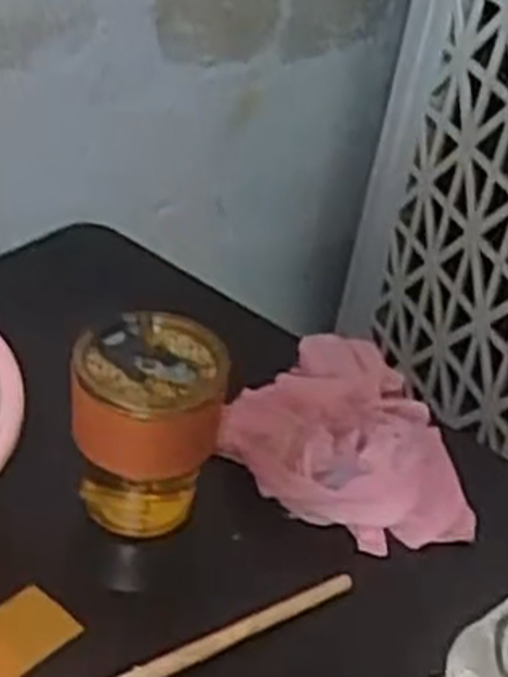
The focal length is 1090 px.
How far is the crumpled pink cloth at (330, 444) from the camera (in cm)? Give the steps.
Opposite edges: (298, 343), (474, 539)
Physical size ≈ 16.8 cm
Size in the image = √((474 − 298)² + (539 − 343)²) = 263 px
Depth = focal length × physical size / size in the image = 1090 × 16.8 / 263 = 69.6 cm
